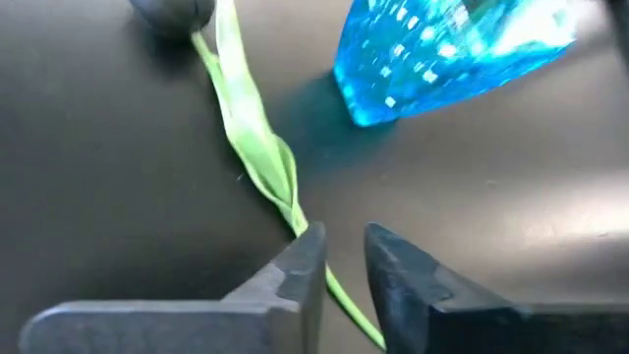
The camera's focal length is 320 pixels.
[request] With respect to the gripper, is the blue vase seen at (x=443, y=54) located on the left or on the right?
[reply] right
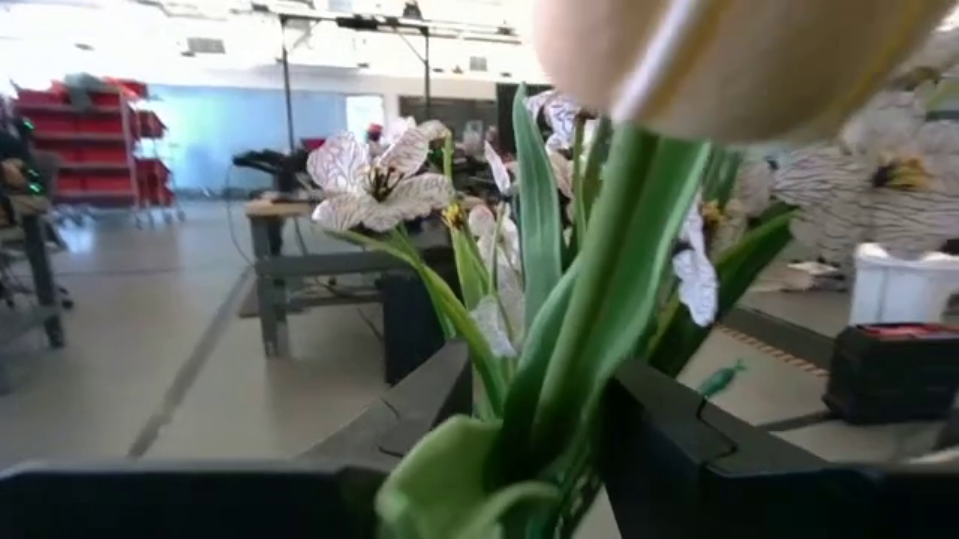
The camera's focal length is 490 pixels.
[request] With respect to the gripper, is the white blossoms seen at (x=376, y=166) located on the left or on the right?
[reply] left
